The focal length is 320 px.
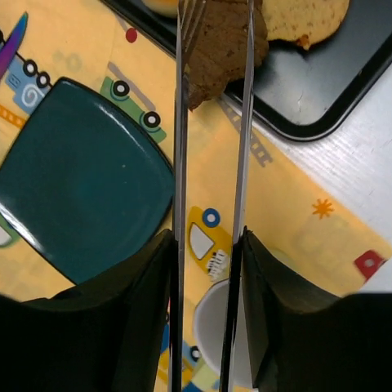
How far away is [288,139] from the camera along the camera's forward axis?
0.281 m

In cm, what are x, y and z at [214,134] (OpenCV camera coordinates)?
(1.9, -6.0, 31.7)

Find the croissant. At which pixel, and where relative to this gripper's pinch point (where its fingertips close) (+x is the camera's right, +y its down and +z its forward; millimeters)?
[217, 45], offset (11, -134, 96)

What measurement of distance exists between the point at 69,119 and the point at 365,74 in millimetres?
288

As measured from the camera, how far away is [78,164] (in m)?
0.351

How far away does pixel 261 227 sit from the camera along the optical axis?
1.027 ft

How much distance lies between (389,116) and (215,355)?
247 millimetres

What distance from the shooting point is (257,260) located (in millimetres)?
102

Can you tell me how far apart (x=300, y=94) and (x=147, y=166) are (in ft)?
0.530

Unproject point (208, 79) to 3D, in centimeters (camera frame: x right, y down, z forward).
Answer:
(1.0, -9.2, 25.5)

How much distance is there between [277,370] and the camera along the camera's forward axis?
0.214ft

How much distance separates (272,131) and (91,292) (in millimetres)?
258

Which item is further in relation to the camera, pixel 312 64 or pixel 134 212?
pixel 134 212

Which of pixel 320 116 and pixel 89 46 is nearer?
pixel 320 116

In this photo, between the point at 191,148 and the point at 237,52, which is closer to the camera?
the point at 237,52

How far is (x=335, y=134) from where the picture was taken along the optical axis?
0.286 m

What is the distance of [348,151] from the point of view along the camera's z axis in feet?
0.932

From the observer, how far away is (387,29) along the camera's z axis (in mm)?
263
